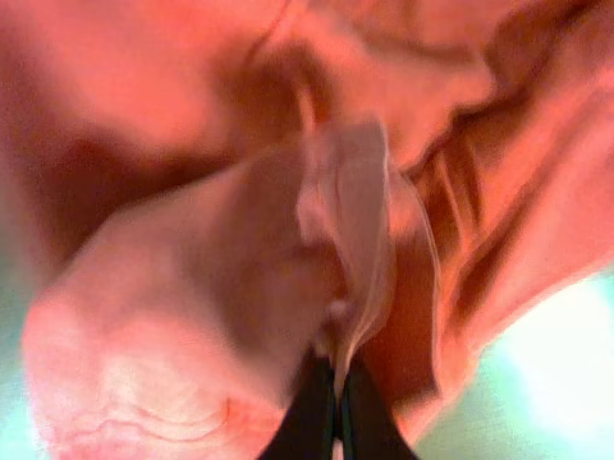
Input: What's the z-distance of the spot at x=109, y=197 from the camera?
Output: roughly 7.9 inches
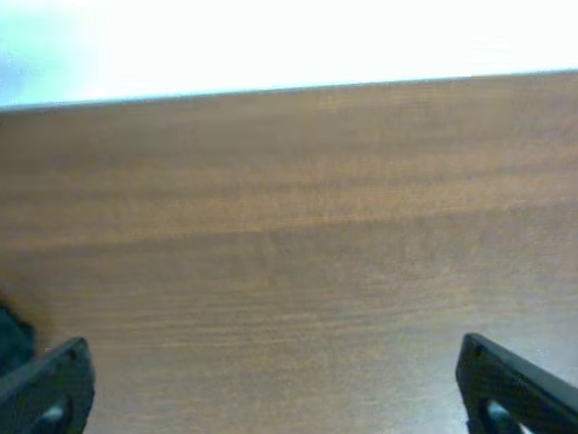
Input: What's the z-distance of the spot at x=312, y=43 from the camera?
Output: roughly 15.1 inches
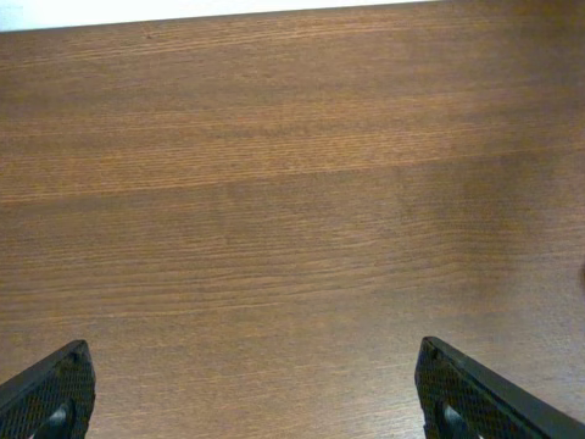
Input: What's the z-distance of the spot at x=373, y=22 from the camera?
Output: roughly 14.2 inches
